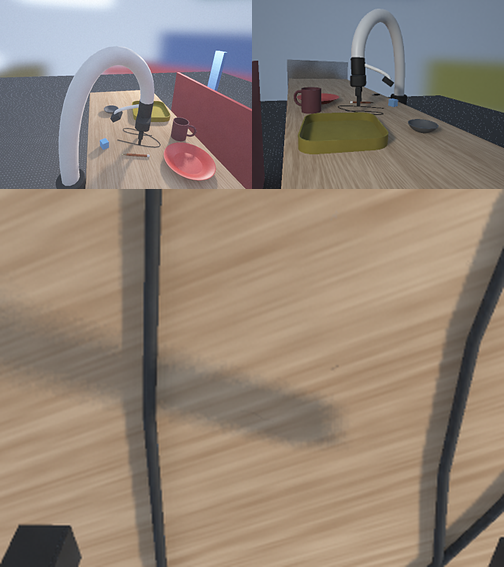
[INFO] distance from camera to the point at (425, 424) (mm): 135
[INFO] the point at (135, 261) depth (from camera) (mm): 114
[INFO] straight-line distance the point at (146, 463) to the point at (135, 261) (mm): 54
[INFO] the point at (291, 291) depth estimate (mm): 117
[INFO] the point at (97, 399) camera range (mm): 134
